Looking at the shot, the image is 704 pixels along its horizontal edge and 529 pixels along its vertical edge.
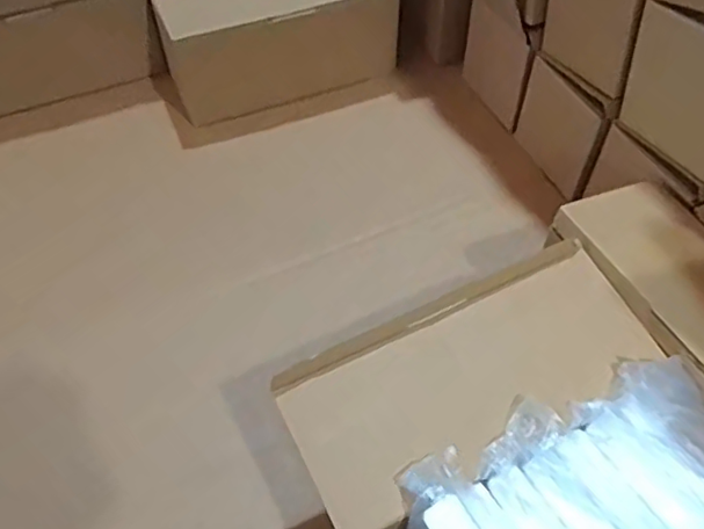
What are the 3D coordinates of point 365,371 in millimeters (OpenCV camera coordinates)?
(8, 60, 376)

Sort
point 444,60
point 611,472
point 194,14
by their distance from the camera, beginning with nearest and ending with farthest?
point 611,472, point 194,14, point 444,60

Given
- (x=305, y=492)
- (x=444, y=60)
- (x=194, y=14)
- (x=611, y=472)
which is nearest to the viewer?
(x=611, y=472)

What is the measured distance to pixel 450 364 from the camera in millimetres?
379

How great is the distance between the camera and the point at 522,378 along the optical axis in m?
0.373

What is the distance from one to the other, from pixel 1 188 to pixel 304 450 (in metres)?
0.445

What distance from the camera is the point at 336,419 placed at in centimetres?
36.2

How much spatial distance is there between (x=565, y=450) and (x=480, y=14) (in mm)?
432

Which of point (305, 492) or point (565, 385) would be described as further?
point (305, 492)

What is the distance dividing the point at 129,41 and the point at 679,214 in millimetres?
520

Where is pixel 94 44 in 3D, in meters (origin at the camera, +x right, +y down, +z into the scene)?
(-0.249, -0.212, 0.647)

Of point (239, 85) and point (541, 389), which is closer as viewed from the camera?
point (541, 389)

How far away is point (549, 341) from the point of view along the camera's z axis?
15.21 inches

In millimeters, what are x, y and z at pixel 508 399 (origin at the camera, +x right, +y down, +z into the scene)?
(86, 74, 366)

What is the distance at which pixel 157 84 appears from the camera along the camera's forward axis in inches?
27.81

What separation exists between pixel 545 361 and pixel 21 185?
51.1cm

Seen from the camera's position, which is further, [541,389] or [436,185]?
[436,185]

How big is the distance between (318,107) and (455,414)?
415 mm

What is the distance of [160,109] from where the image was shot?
64.8cm

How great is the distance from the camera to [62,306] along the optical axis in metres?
0.556

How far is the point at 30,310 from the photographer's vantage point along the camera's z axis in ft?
1.835

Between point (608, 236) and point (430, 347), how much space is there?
14.2 cm

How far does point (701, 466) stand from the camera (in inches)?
13.71
